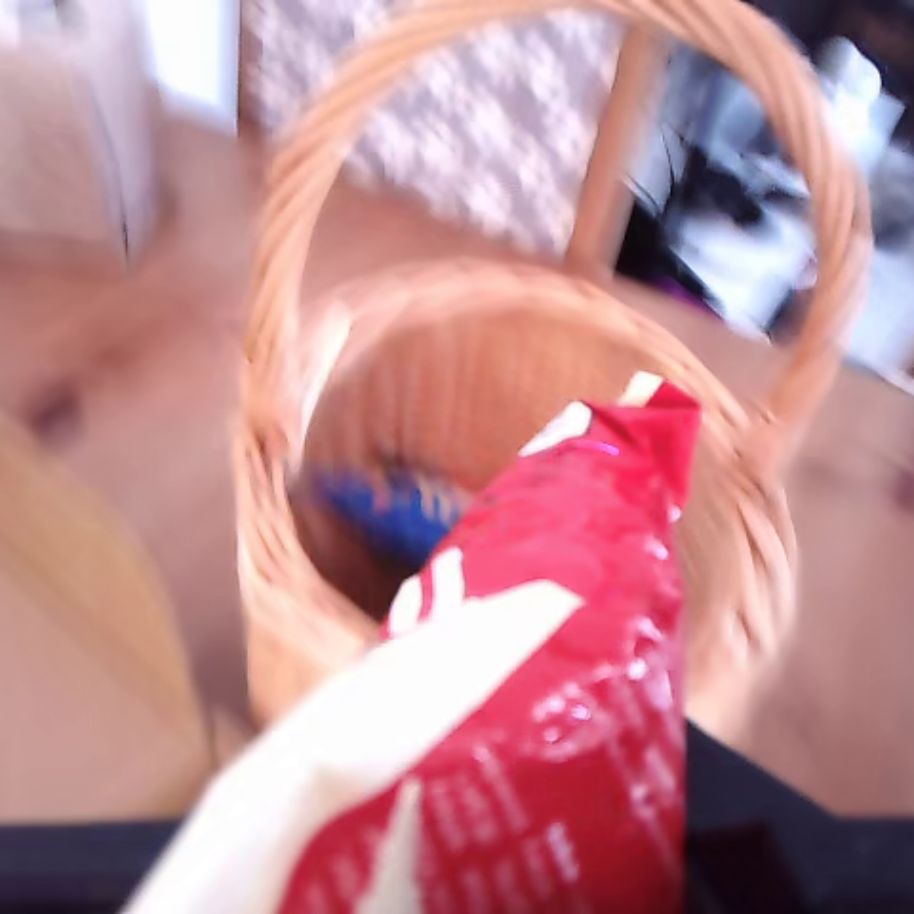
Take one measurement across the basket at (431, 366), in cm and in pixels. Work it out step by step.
Physical size ≈ 18.0 cm
Edges: (245, 357), (837, 365)
Size in pixels = √((837 − 245)² + (365 − 357)²) = 592 px
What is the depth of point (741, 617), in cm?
24.8
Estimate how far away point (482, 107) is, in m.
0.582
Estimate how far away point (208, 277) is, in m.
0.550
